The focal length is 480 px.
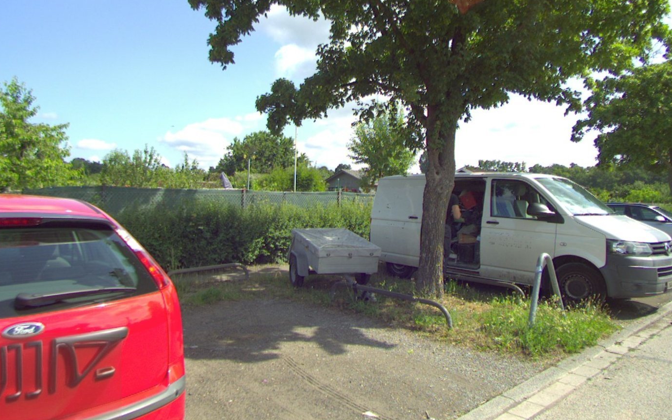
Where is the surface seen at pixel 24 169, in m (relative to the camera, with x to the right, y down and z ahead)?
(-8.25, -1.02, 12.04)

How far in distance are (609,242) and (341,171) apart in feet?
82.2

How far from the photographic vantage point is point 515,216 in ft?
27.1

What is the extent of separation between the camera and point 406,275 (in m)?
9.01

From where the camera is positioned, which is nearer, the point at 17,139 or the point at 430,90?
the point at 430,90

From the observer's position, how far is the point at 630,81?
639 inches

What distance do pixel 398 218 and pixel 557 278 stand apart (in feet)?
9.31

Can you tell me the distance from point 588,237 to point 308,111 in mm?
4699

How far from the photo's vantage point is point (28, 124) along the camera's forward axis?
1204cm

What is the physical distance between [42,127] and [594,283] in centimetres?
1326

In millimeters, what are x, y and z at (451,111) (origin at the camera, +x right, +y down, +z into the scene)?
(1510, -1247, 6472)

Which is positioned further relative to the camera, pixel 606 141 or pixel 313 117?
pixel 606 141

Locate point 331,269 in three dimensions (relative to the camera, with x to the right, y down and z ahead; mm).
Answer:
(-73, 838, 7106)

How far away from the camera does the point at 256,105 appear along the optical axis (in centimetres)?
873

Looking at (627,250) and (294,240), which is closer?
(627,250)

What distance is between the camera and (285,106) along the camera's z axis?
870cm

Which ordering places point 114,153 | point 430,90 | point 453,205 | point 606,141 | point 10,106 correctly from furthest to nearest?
1. point 114,153
2. point 606,141
3. point 10,106
4. point 453,205
5. point 430,90

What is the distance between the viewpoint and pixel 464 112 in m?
7.13

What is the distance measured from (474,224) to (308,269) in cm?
299

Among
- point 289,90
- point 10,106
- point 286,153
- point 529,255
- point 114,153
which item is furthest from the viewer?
point 286,153

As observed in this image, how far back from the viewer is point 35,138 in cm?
1148

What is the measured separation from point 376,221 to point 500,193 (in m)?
2.32

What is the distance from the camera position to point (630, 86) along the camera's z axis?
16.6 meters
